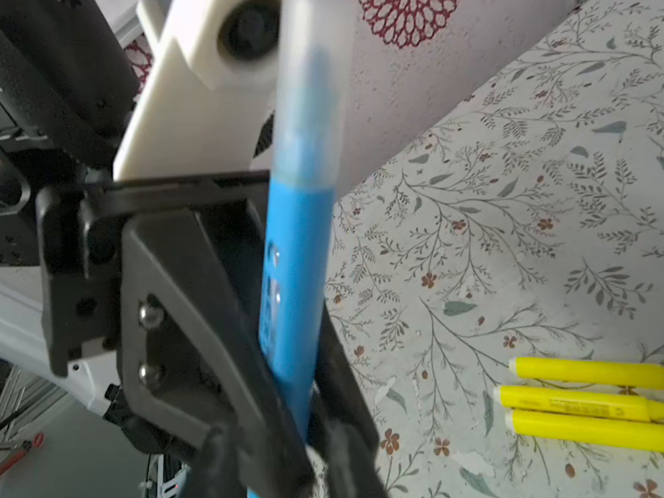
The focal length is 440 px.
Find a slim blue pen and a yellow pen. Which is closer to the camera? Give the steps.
Slim blue pen: at (302, 122), depth ≈ 9.1 cm
Yellow pen: at (645, 376), depth ≈ 31.0 cm
Depths: 9.1 < 31.0
Closer to the camera: slim blue pen
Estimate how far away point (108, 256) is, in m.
0.131
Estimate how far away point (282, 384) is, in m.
0.107
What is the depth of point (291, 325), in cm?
10.3
